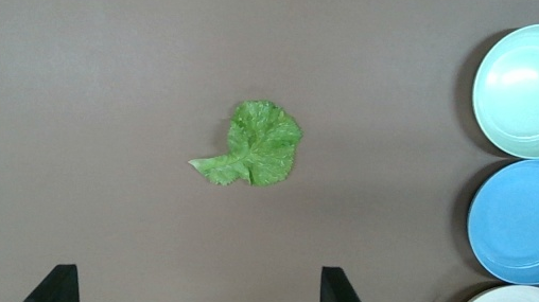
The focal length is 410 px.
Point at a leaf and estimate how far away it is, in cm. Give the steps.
Location: (262, 138)
Opposite edges: (223, 185), (287, 113)
Apparent size = sqrt((287 - 223)^2 + (185 - 113)^2) = 96 px
Real size: about 14.6 cm
Distance = focal length * real size / apparent size = 410 * 14.6 / 96 = 62.4 cm
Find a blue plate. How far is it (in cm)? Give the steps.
Location: (515, 210)
Opposite edges: (514, 163), (514, 283)
Apparent size = 283 - 163 = 120 px
Real size: about 19.1 cm
Distance = focal length * real size / apparent size = 410 * 19.1 / 120 = 65.3 cm
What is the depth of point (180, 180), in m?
0.64
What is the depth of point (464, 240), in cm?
65.0
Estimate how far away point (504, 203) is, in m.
0.64
